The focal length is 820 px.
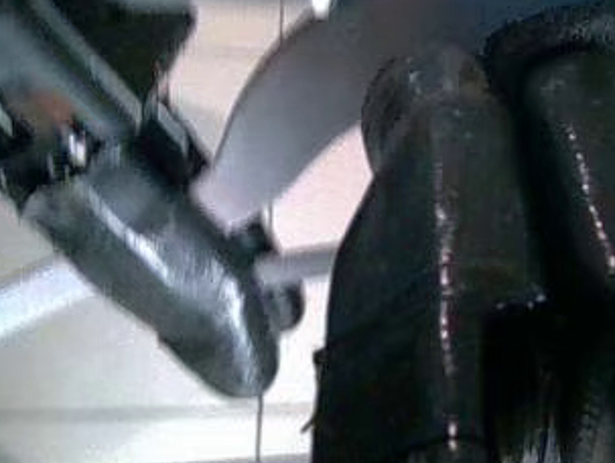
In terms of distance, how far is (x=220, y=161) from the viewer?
0.171 m

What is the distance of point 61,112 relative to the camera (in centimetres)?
14.0

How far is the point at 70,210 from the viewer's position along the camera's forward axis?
154 mm

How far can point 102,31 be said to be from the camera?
13.8 centimetres

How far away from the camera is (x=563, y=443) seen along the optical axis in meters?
0.069

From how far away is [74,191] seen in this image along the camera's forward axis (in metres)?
0.151

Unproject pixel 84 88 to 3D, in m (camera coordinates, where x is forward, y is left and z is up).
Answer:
(0.138, 0.036, 0.024)

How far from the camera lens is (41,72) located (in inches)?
5.24

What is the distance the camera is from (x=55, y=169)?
149mm

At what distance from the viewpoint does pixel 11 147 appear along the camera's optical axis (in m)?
0.145
